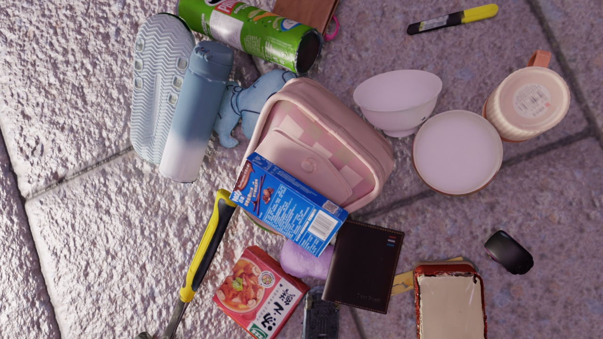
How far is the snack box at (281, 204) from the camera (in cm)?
60.7
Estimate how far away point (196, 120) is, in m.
0.63
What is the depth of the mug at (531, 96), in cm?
54.6
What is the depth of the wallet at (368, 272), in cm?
62.3
